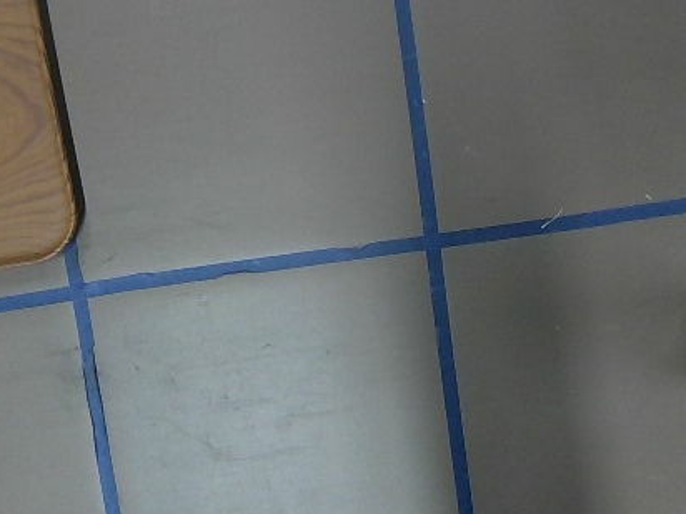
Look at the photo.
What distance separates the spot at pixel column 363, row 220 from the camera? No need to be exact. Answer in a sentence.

It's roughly 51 cm from the lens.

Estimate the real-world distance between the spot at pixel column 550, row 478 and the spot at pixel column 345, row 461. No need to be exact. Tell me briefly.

14 cm

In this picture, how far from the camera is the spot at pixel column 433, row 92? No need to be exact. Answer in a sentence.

Its depth is about 51 cm.

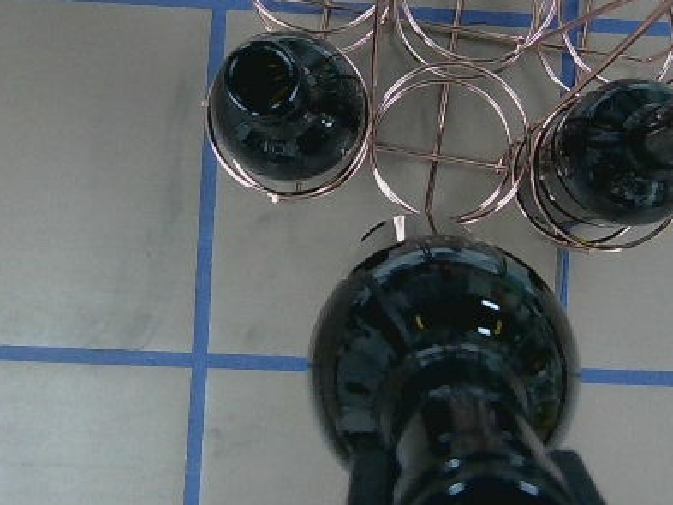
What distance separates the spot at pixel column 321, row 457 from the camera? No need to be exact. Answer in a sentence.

It's roughly 54 cm from the lens.

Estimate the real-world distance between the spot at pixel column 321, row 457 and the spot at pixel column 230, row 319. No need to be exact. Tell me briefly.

11 cm

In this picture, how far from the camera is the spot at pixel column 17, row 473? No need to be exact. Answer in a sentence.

Its depth is about 54 cm.

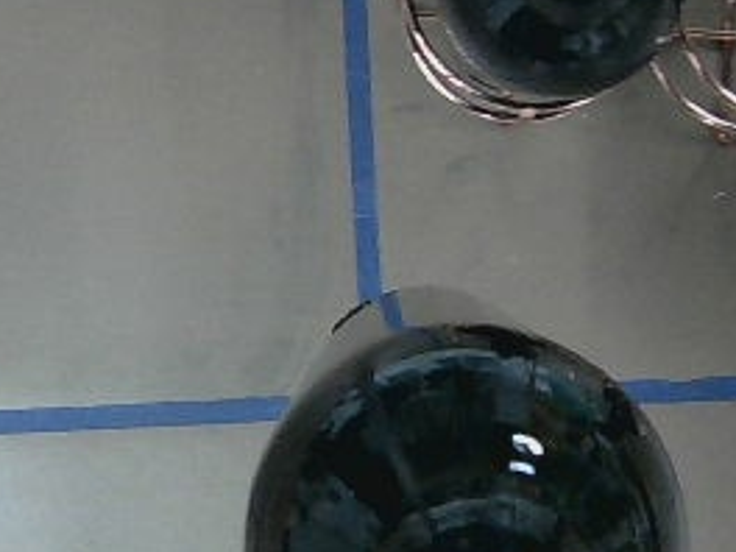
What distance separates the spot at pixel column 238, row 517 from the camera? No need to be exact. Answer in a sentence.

It's roughly 53 cm from the lens.

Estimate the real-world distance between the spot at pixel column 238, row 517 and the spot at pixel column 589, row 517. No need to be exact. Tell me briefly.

34 cm

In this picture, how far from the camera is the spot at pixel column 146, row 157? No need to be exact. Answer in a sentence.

Its depth is about 52 cm.

